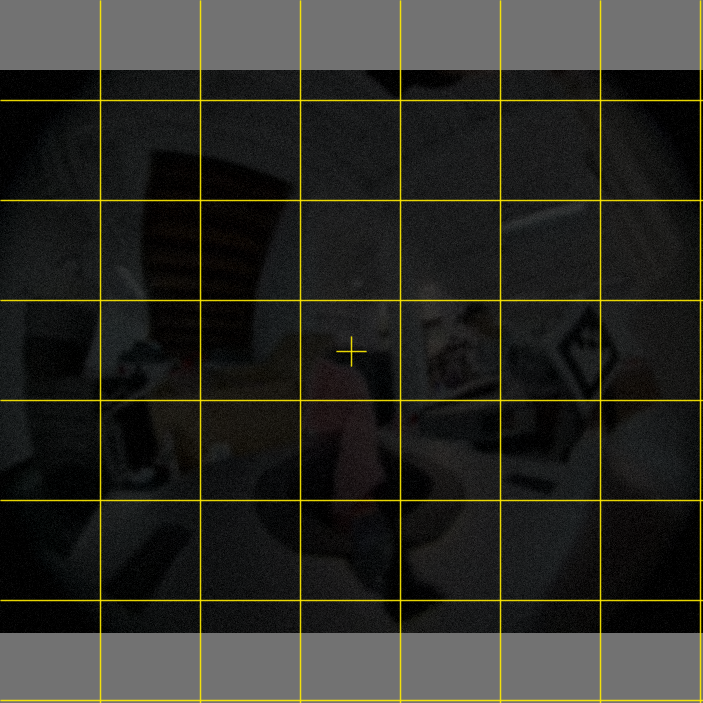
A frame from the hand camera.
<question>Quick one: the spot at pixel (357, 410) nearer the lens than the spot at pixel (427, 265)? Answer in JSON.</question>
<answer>{"answer": true}</answer>
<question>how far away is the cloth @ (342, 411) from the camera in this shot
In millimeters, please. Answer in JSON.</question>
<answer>{"answer_mm": 102}</answer>
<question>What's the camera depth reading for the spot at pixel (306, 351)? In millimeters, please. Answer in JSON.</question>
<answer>{"answer_mm": 739}</answer>
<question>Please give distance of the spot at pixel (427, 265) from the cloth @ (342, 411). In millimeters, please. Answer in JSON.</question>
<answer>{"answer_mm": 2704}</answer>
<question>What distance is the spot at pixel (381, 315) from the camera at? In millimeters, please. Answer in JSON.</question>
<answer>{"answer_mm": 6226}</answer>
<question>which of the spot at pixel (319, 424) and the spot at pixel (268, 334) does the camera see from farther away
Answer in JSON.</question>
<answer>{"answer": "spot at pixel (268, 334)"}</answer>
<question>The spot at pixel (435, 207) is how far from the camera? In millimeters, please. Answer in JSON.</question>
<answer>{"answer_mm": 1441}</answer>
